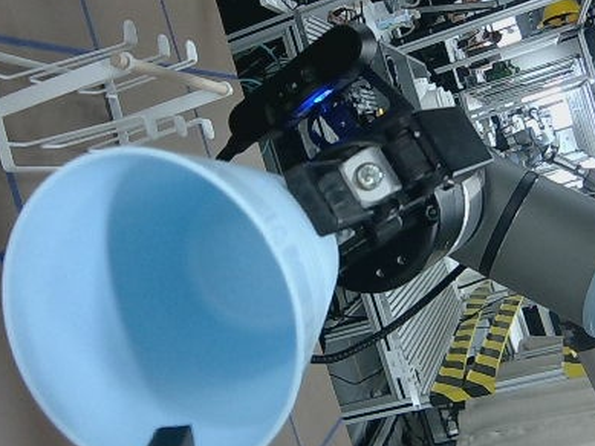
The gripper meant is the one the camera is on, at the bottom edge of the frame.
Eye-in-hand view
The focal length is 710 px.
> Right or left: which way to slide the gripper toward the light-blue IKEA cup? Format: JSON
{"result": "left"}
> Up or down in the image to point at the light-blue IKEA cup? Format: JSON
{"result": "up"}
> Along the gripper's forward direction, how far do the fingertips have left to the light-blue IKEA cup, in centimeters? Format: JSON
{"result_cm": 7.7}
